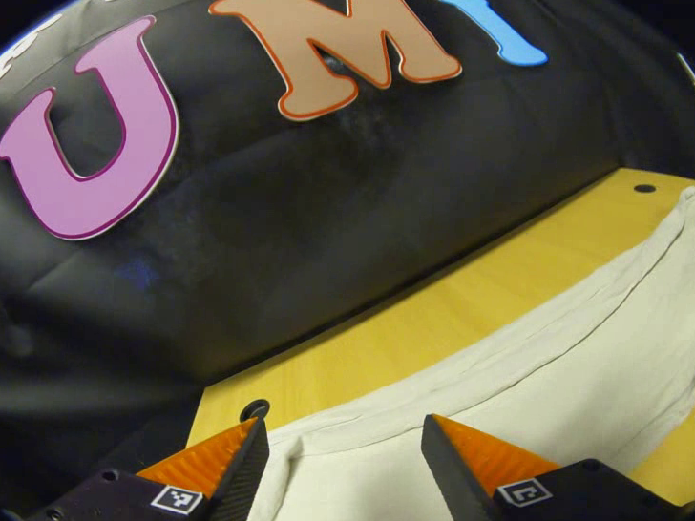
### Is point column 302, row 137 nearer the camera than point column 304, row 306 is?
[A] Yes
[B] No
A

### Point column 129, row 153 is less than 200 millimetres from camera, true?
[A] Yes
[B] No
B

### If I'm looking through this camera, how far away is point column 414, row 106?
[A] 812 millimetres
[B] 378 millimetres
B

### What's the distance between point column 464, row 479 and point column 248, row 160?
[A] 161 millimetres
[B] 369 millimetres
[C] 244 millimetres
B

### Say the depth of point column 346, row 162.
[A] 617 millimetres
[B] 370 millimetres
B

